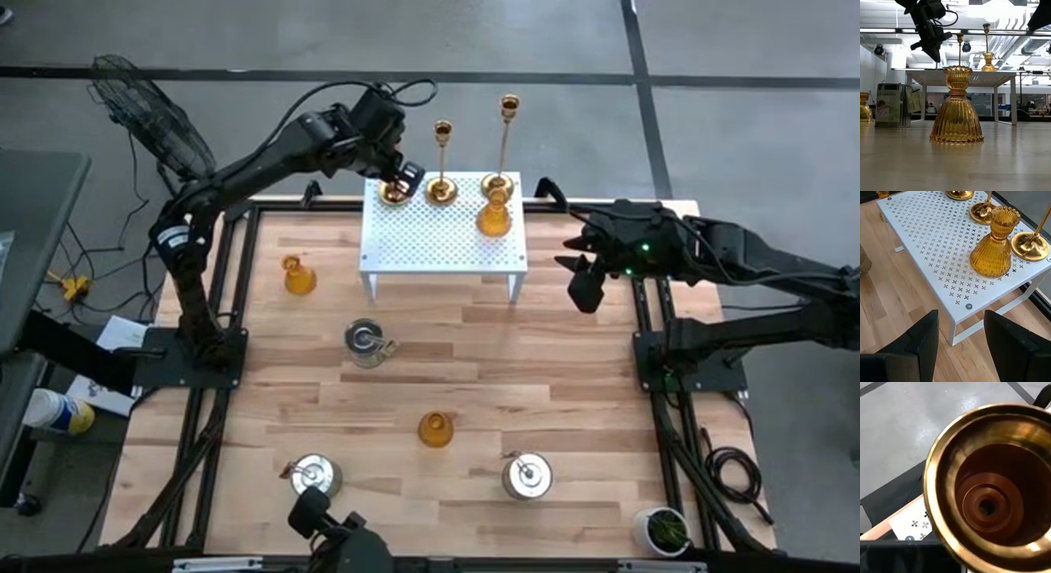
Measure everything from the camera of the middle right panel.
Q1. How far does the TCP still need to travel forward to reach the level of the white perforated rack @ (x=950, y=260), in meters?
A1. 0.193 meters

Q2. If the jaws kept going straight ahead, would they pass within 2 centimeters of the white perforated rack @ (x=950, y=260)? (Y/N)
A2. Y

